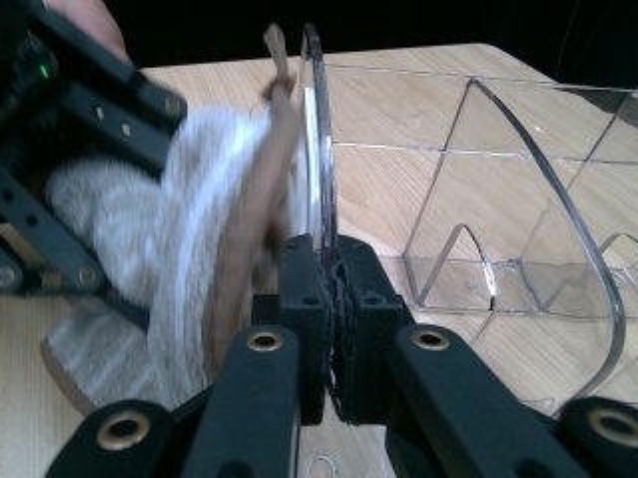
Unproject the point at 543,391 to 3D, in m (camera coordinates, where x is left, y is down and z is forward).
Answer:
(-0.114, 0.078, 0.230)

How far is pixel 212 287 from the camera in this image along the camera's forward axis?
116mm

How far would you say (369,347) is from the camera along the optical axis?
0.253 feet

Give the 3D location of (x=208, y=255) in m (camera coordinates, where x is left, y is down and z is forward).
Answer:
(0.030, 0.005, 0.116)

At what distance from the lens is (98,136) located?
0.423ft

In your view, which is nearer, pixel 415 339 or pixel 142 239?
pixel 415 339

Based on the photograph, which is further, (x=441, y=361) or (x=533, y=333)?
(x=533, y=333)

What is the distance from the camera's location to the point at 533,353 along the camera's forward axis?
9.64 inches

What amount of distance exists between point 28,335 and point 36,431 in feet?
0.18

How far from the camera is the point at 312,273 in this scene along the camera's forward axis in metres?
0.09

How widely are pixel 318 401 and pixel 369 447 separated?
14.1 cm

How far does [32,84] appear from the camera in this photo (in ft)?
0.38

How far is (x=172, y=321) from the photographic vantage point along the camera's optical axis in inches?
4.58

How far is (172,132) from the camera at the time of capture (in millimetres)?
138

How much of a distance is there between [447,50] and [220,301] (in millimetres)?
566

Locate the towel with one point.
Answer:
[184,200]

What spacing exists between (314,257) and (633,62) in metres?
1.64

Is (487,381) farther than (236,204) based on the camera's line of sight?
No
